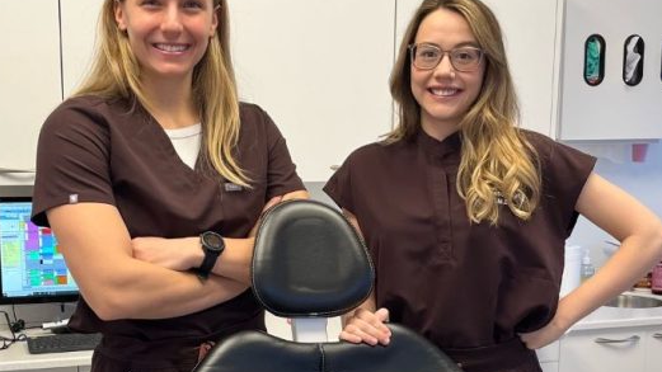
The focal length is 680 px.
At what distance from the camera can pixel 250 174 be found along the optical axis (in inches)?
48.4

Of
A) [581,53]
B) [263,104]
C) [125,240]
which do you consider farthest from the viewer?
[581,53]

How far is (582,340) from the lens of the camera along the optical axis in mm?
2305

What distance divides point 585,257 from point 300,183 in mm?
1768

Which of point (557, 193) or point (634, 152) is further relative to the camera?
point (634, 152)

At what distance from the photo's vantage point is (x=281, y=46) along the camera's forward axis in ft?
6.68

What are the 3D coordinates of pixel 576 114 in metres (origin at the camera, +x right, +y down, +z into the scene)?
(0.90, -0.26, 2.52)

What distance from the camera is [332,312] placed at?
1059mm

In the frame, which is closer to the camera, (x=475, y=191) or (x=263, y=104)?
(x=475, y=191)

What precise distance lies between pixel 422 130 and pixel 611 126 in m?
1.46

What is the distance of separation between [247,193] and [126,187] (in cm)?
21

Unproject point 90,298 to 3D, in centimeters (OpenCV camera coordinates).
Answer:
(-38, 18, 109)

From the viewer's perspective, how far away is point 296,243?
1046 millimetres

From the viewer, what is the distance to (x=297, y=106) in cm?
208

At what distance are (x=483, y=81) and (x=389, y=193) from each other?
0.28 m

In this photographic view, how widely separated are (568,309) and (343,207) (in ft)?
1.61

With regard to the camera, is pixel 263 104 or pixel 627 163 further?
pixel 627 163

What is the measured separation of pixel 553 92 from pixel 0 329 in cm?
195

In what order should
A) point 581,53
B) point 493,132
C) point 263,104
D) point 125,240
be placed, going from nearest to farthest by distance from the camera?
point 125,240 → point 493,132 → point 263,104 → point 581,53

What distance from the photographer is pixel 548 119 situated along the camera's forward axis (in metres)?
2.30

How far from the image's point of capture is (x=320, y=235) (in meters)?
1.06

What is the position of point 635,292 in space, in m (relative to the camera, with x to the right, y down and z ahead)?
(1.20, 0.42, 2.73)

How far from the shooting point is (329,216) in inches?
42.5
